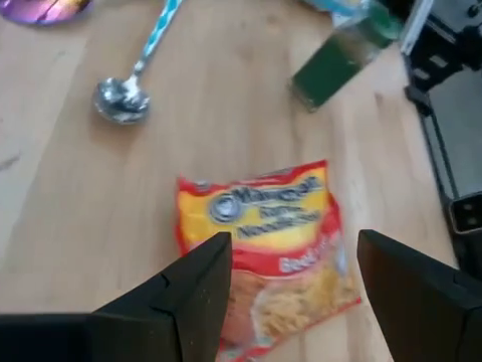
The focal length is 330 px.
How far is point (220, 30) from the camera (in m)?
0.324
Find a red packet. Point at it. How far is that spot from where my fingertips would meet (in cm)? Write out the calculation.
Where the fingertips would meet: at (292, 241), depth ≈ 11.0 cm
Red packet: at (265, 236), depth ≈ 20.4 cm
Forward = object depth - fingertip depth = 20.4 - 11.0 = 9.4 cm
Right of the fingertips ≈ -0.8 cm
Down from the fingertips ≈ 1.4 cm
Total distance = √(forward² + right² + down²) = √(9.4² + (-0.8)² + 1.4²) = 9.5 cm
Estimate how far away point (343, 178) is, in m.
0.331
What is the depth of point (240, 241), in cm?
19.8
